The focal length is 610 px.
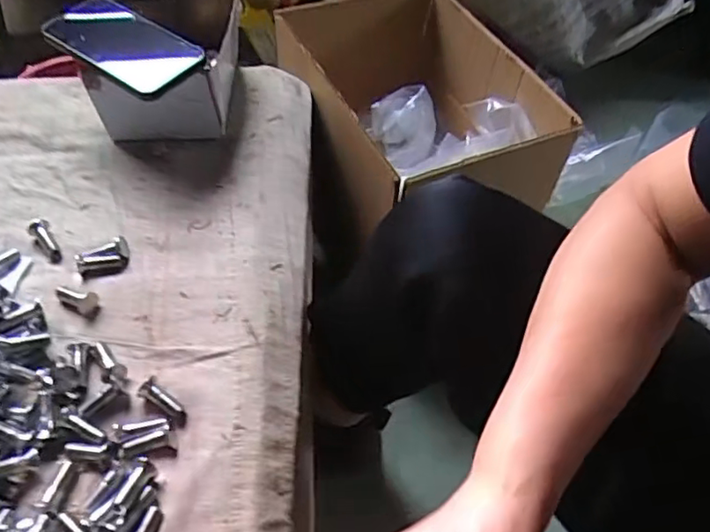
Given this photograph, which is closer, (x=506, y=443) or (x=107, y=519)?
(x=506, y=443)

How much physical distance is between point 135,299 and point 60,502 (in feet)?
0.561

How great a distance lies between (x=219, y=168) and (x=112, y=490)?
32.0 centimetres

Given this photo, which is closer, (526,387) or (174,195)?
(526,387)

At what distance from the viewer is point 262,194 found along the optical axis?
0.582 m

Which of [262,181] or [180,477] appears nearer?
[180,477]

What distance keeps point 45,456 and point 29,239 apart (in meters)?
0.220

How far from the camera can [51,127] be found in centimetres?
66.0

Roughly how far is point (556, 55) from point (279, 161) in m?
0.689

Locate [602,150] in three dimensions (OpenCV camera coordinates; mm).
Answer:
(345, -161, 846)

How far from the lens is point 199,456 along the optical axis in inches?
16.83

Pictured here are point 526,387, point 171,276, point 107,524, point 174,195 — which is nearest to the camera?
point 526,387

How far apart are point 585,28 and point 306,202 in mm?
717

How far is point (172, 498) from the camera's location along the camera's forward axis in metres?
0.409

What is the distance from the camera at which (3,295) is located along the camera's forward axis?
0.514 meters

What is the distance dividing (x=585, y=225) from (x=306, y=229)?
0.302 m

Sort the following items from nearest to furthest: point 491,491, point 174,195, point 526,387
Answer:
1. point 491,491
2. point 526,387
3. point 174,195

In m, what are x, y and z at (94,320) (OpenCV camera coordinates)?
(-0.217, 0.045, 0.507)

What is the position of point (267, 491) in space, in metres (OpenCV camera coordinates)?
(-0.061, 0.158, 0.425)

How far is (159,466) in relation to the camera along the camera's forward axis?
0.425 meters

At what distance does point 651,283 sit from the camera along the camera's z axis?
32.6 cm

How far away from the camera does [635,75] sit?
112.7cm

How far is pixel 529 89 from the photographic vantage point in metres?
0.719
